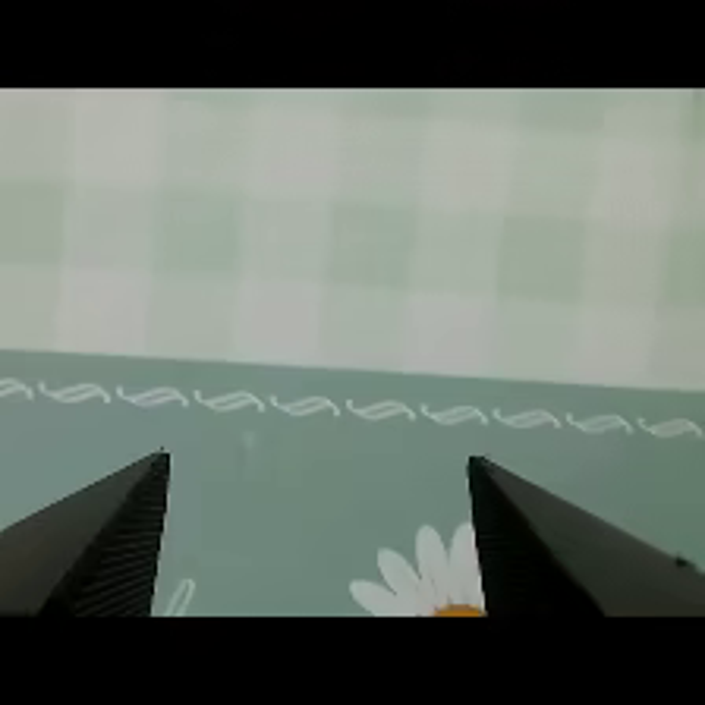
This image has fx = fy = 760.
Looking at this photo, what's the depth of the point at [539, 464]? Maybe 14.3 inches.
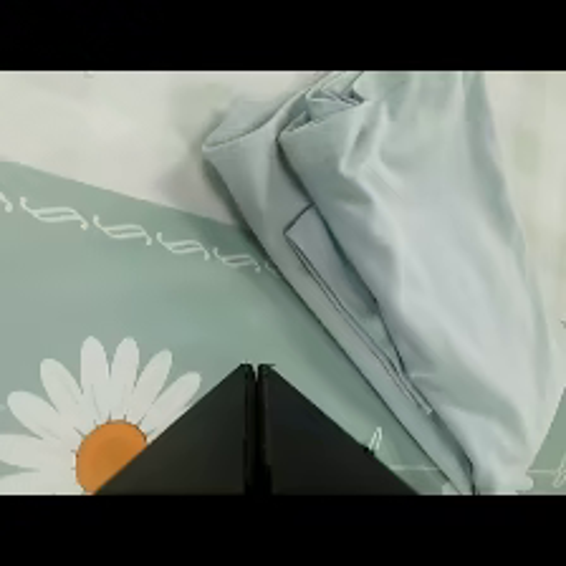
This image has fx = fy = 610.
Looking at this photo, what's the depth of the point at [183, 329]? Maybe 12.9 inches.
